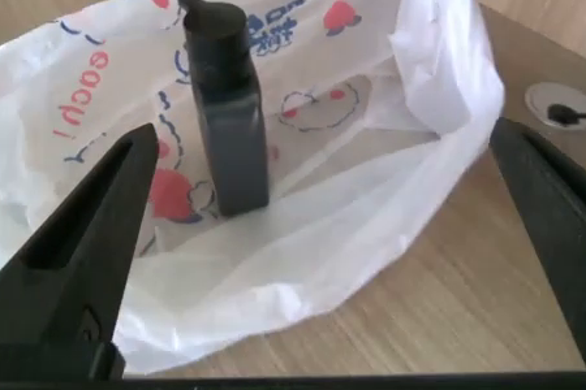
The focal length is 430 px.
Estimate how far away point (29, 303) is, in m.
0.07
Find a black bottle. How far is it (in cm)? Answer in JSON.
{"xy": [222, 69], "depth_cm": 22.0}
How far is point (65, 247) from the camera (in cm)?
8.3
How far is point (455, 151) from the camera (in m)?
0.27
